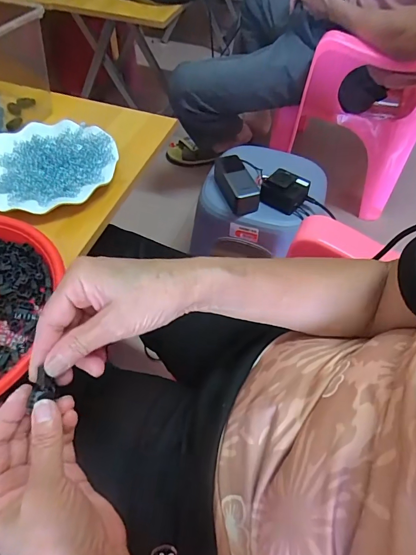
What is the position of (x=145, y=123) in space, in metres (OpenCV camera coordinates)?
(-0.101, -0.250, 0.602)

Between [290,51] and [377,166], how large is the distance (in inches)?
16.41

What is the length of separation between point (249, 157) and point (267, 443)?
2.302ft

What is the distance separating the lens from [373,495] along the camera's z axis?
0.730 ft

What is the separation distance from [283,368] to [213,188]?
1.845 feet

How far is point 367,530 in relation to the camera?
214mm

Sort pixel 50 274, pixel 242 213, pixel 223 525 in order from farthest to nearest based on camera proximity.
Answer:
1. pixel 242 213
2. pixel 50 274
3. pixel 223 525

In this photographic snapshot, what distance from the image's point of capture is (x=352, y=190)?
65.42 inches

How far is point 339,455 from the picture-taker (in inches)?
9.95

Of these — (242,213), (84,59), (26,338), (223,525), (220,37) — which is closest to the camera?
(223,525)

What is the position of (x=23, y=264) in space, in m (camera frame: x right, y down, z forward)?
(-0.201, -0.015, 0.411)

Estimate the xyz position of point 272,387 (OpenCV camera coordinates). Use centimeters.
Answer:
(5.6, 9.3, 32.8)

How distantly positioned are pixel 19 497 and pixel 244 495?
0.157m

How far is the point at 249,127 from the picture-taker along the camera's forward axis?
4.279ft

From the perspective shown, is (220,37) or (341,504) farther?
(220,37)

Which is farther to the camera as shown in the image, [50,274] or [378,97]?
[378,97]

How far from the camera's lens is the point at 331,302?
34.4 cm

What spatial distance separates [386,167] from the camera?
3.633ft

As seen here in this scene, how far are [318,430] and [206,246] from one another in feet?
1.959

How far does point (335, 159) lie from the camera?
1.562 metres

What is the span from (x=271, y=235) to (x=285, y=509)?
0.574 m

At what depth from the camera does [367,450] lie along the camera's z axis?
253 millimetres

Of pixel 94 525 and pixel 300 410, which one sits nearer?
pixel 94 525
